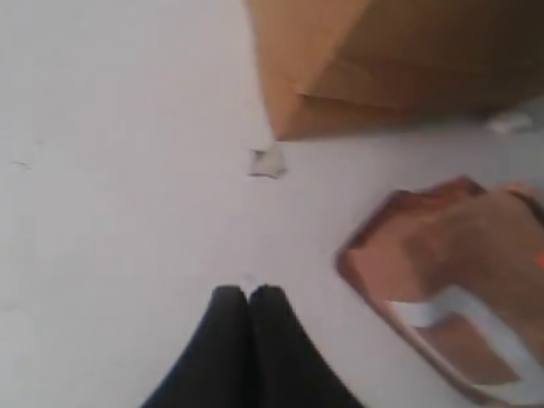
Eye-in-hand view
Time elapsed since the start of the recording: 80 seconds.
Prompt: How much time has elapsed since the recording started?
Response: 80 seconds.

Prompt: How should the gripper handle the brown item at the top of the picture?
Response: It should grasp the item gently by an edge to avoid crushing or creasing it.

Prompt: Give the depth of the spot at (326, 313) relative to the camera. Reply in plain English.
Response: I'd estimate 37 centimeters.

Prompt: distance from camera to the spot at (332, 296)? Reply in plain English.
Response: Approximately 37 centimeters.

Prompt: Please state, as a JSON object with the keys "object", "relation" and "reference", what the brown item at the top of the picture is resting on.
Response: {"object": "brown item at the top", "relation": "on", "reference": "white surface"}

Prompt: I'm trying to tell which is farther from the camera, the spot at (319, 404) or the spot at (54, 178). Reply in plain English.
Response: That would be the spot at (54, 178).

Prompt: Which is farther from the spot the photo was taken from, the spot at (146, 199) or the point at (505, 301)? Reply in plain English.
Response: The spot at (146, 199).

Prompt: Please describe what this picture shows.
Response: The picture is a blurry view of a white surface with a brown paper-like or cardboard item at the top, a flat brown item with a pale stripe at the lower right, a few small scraps, and dark gripper tips at the bottom.

